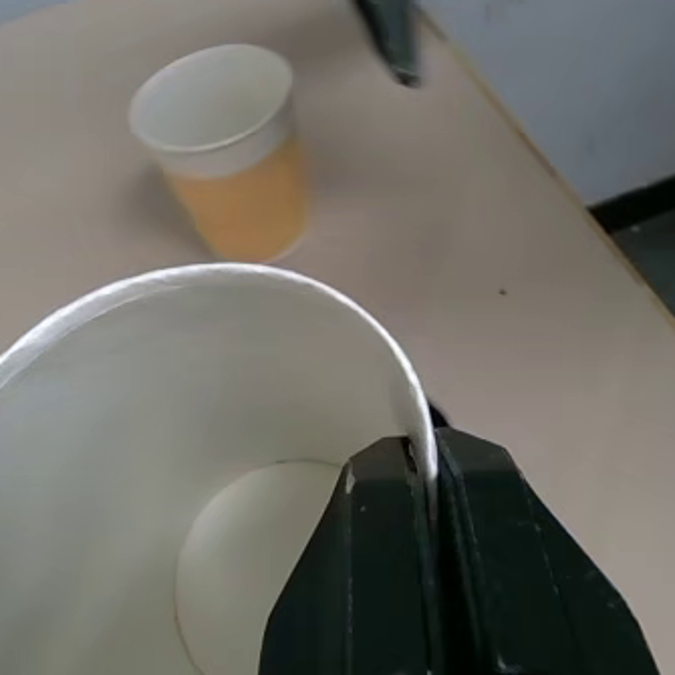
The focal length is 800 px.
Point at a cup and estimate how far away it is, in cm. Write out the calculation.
Location: (210, 115)
Opposite edges: (159, 165), (299, 146)
Span in the image = sqrt((299 - 159)^2 + (165 - 146)^2) = 141 px
Real span ≈ 6.0 cm
Depth = focal length * real span / span in the image = 800 * 6.0 / 141 = 34.0 cm
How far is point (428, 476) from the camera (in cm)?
8.3
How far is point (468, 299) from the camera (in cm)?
34.6
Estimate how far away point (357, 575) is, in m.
0.067
